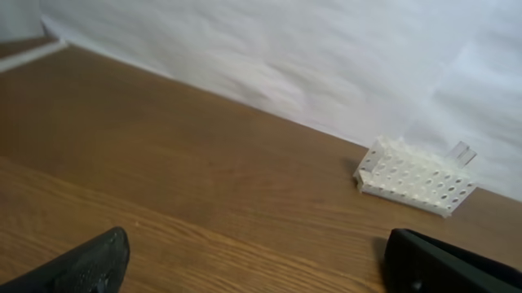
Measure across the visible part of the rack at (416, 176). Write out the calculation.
True size ~ 18.5 cm
Edge pixels: (366, 153), (476, 187)
Size in the image = sqrt((476 - 366)**2 + (187 - 153)**2) = 115 px
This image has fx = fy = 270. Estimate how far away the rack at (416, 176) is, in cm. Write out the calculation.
Distance from the camera = focal length * true size / size in the image = 270 * 18.5 / 115 = 43.4 cm
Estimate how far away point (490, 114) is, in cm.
56.3
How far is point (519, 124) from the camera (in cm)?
56.3
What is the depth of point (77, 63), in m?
0.549
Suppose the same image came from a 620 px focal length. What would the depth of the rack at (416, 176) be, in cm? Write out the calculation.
Distance from the camera = focal length * true size / size in the image = 620 * 18.5 / 115 = 99.7 cm
